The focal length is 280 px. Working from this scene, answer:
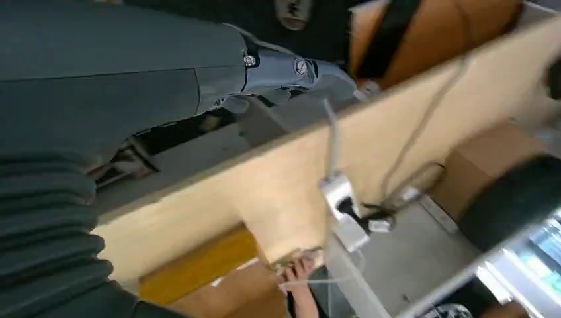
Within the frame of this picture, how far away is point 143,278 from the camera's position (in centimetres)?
48.5
